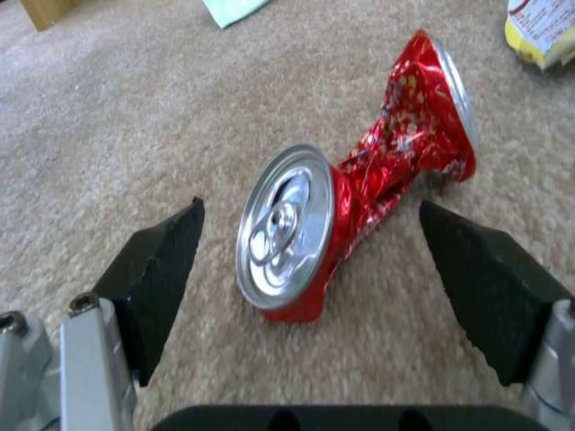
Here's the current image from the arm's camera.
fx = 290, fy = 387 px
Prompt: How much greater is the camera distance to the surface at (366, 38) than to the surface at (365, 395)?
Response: 15.7 cm.

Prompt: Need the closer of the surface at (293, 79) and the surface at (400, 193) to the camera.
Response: The surface at (400, 193).

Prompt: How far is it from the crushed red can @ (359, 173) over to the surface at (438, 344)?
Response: 5.9 cm.

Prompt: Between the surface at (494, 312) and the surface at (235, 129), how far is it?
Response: 18.3 cm.

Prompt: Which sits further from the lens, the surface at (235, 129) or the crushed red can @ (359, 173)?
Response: The surface at (235, 129).

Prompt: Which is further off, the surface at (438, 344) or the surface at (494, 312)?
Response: The surface at (438, 344).

